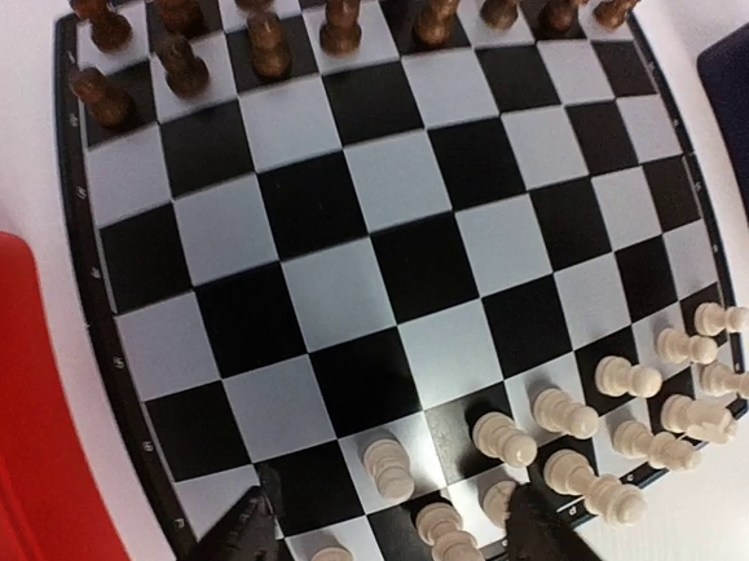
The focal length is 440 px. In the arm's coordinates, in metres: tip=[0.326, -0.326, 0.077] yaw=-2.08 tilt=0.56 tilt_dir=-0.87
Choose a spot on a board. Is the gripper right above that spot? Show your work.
Board: pixel (418, 265)
Going straight down, the gripper lands at: (358, 447)
Gap right in the picture ≈ 0.021 m
Gap up in the picture ≈ 0.063 m
Picture right, in the arm's axes = (cos(yaw), sin(yaw)) = (cos(-2.08), sin(-2.08)) = (-0.487, -0.873)
Picture up, in the arm's axes = (-sin(yaw), cos(yaw)) = (0.873, -0.487)
Move = gap right × picture right + gap up × picture up = 0.021 × (-0.487, -0.873) + 0.063 × (0.873, -0.487) = (0.045, -0.049) m
Goal = tip + move = (0.326, -0.326) + (0.045, -0.049) = (0.371, -0.375) m
Distance to move = √(0.045² + (-0.049)²) = 0.067 m
Lined up (within 0.02 m)? 0.067 ≥ 0.02, so no
